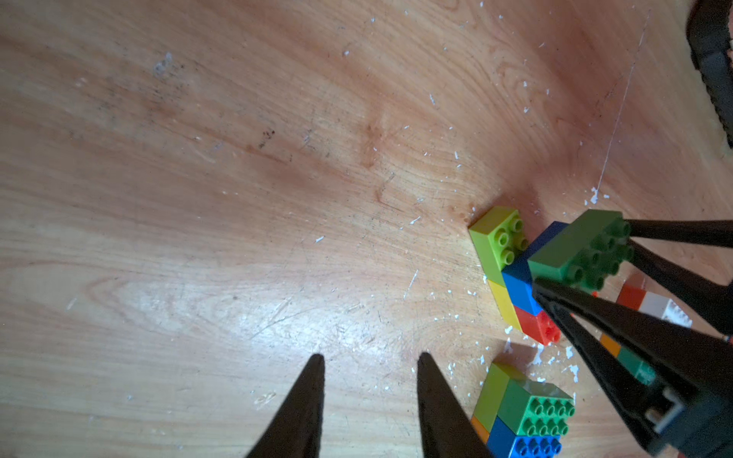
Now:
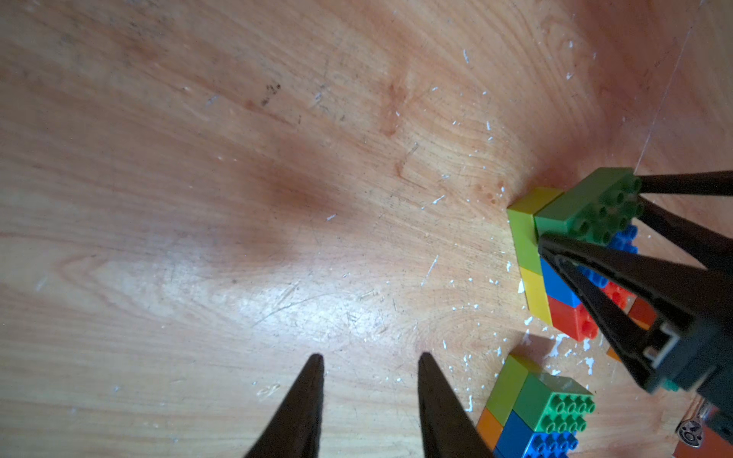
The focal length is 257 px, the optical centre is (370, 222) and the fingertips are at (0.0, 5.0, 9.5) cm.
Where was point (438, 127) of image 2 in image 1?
[411, 158]
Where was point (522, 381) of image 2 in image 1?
[504, 387]
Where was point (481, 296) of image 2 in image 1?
[461, 307]
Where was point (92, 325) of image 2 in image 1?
[112, 339]
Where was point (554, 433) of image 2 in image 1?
[537, 436]
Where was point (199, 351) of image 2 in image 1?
[203, 362]
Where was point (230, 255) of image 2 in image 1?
[232, 274]
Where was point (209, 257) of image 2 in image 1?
[214, 276]
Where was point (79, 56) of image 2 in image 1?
[114, 117]
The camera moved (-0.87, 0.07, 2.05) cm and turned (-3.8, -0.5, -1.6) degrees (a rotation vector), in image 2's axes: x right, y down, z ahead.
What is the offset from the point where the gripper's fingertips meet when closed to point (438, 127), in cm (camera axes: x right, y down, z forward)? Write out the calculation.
Same point in image 1: (411, 158)
Lens distortion: small
Without the rotation = (411, 158) rotated by (3.8, 0.5, 1.6) degrees = (416, 141)
Disparity in x = 416 - 438 = -22 px
Pixels from centre = 416 - 370 = 46 px
Depth = (focal length * move right - pixels from centre * move ahead) / disparity = (257 * (-0.87) - 46 * 2.05) / (-22) = (-223.59 - 94.3) / (-22) = -317.89 / (-22) = 14.4 cm
Right of the camera: about 3.8 cm
Down from the camera: about -5.0 cm
Offset = (right, down, depth) - fingertips = (3.8, -5.0, 14.4) - (0.0, 5.0, 9.5) = (3.8, -10.0, 4.9) cm
Between the fingers? no
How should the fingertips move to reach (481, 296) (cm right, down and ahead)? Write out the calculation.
Same point in image 1: (461, 307)
Lens distortion: small
Without the rotation = (461, 307) rotated by (3.8, 0.5, 1.6) degrees = (460, 291)
Disparity in x = 460 - 481 = -21 px
Pixels from centre = 460 - 370 = 90 px
Depth = (focal length * move right - pixels from centre * move ahead) / disparity = (257 * (-0.87) - 90 * 2.05) / (-21) = (-223.59 - 184.5) / (-21) = -408.09 / (-21) = 19.4 cm
Right of the camera: about 8.4 cm
Down from the camera: about 5.2 cm
Offset = (right, down, depth) - fingertips = (8.4, 5.2, 19.4) - (0.0, 5.0, 9.5) = (8.4, 0.2, 9.9) cm
Between the fingers? no
